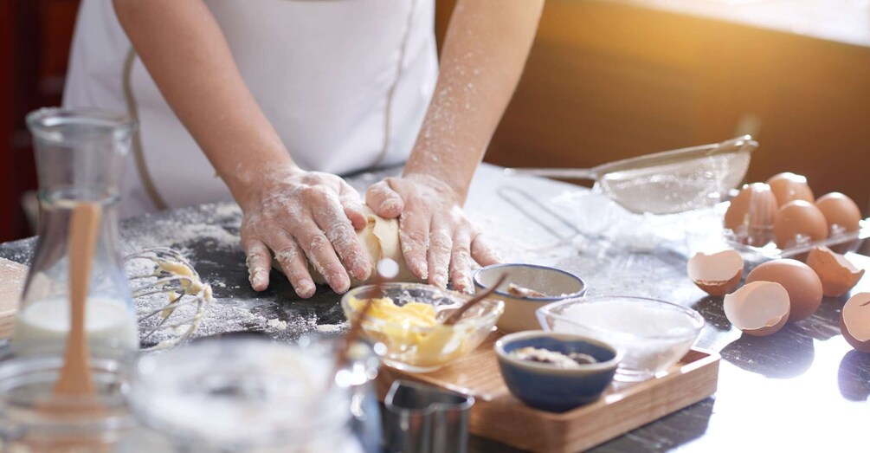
the wooden spoon in jar depth (from camera)	0.86 m.
camera-nearest of the glass bowl of butter @ (421, 323) and the metal sieve	The glass bowl of butter.
farther from camera (the ball of dough vs the small glass bowl @ (630, 330))	The ball of dough.
camera depth of the spot at (412, 239)	1.35 m.
farthest of the spot at (571, 378) and the spot at (231, 14)	The spot at (231, 14).
the spot at (763, 241) depth value	1.46 m.
measured distance the small glass bowl @ (630, 330) to the ball of dough @ (375, 249)	0.32 m.
